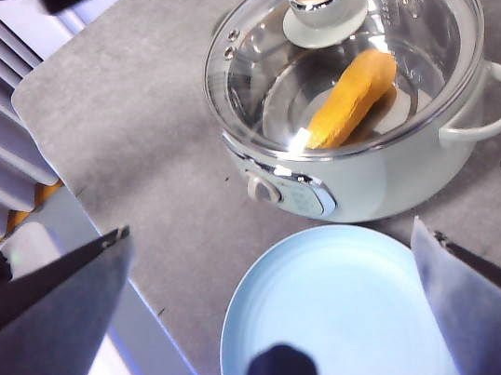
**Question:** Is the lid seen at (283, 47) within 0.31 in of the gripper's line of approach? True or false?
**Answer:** False.

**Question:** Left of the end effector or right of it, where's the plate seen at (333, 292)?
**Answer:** right

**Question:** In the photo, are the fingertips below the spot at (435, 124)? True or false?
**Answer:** True.

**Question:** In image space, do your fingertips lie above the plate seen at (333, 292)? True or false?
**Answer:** True.

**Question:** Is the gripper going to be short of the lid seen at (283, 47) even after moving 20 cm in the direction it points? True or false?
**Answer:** True.

